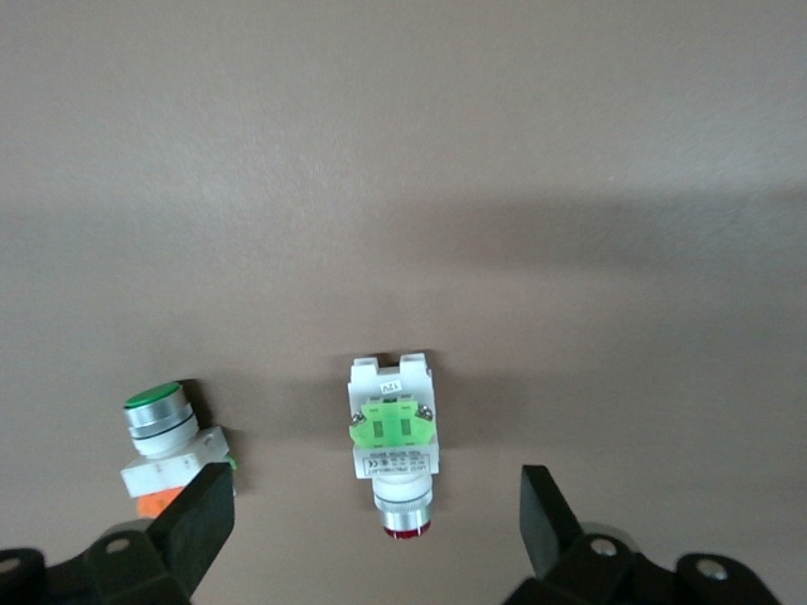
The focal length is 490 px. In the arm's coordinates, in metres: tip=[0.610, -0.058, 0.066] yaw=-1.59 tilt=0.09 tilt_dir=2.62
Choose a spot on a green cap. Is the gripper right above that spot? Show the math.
Green cap: pixel (155, 393)
Spot straight below the gripper: (388, 434)
Error right in the picture ≈ -0.107 m
Error up in the picture ≈ 0.015 m
Picture right, in the arm's axes = (cos(yaw), sin(yaw)) = (cos(-1.59), sin(-1.59)) = (-0.019, -1.000)
Picture up, in the arm's axes = (-sin(yaw), cos(yaw)) = (1.000, -0.019)
Move = error right · picture right + error up · picture up = -0.107 · (-0.019, -1.000) + 0.015 · (1.000, -0.019) = (0.017, 0.107) m
New position = tip + move = (0.610, -0.058) + (0.017, 0.107) = (0.627, 0.049) m
Length of the move = √(0.017² + 0.107²) = 0.108 m
Lined up (within 0.02 m)? 0.108 ≥ 0.02, so no
